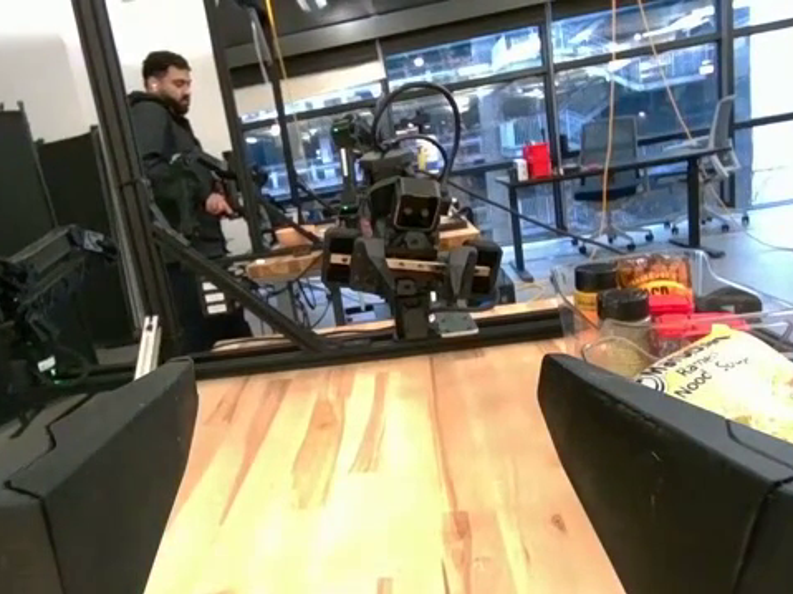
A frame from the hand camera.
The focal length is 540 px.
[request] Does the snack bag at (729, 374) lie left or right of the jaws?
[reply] right
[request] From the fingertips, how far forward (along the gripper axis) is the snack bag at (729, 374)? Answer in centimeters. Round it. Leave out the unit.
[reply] 20
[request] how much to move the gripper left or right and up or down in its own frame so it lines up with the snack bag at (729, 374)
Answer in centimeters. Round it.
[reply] right 24 and down 11
